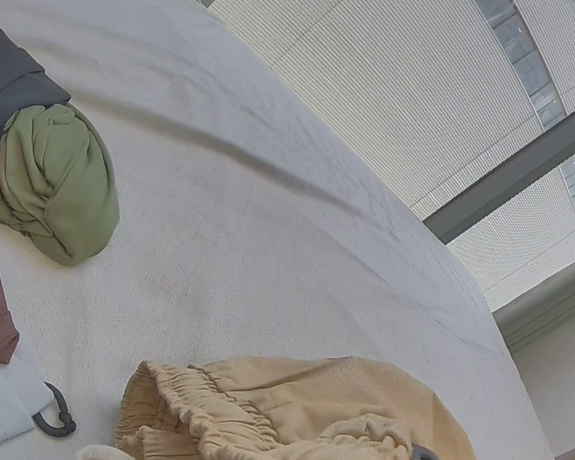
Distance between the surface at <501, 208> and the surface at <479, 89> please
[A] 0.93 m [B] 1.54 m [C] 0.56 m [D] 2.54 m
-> [C]
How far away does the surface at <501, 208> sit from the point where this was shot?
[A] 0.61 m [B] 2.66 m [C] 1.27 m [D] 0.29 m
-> [C]
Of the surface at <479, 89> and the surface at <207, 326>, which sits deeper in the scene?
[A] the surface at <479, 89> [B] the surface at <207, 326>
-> [A]
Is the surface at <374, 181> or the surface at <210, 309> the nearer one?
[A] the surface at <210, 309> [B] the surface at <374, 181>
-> [A]
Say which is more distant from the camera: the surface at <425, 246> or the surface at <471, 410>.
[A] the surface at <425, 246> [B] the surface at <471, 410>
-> [A]
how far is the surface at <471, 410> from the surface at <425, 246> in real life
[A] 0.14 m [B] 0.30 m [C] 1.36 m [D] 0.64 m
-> [D]
